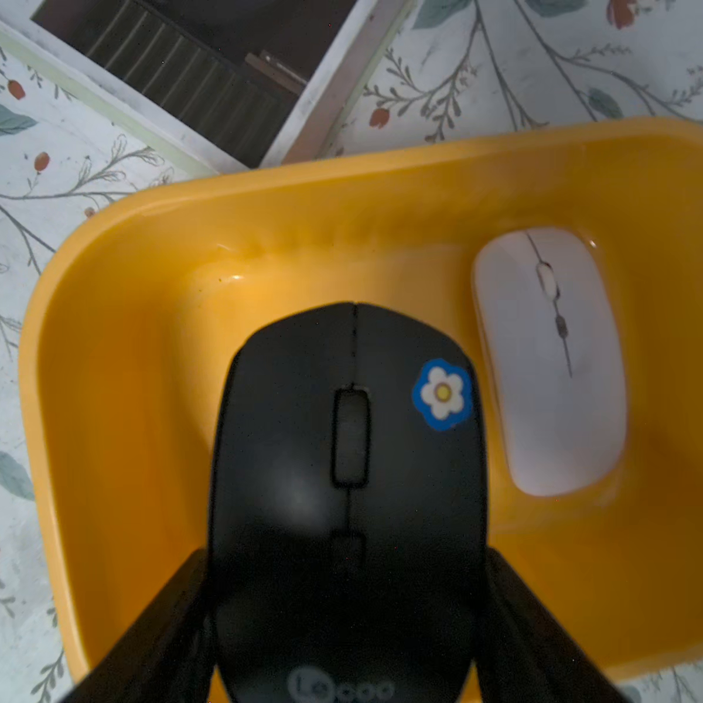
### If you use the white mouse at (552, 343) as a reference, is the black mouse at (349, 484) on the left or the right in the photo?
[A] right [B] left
B

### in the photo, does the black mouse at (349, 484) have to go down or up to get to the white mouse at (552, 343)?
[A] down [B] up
B

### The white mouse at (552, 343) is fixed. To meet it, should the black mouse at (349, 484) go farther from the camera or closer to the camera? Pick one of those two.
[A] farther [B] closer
A

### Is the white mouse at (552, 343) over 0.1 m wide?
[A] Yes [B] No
B

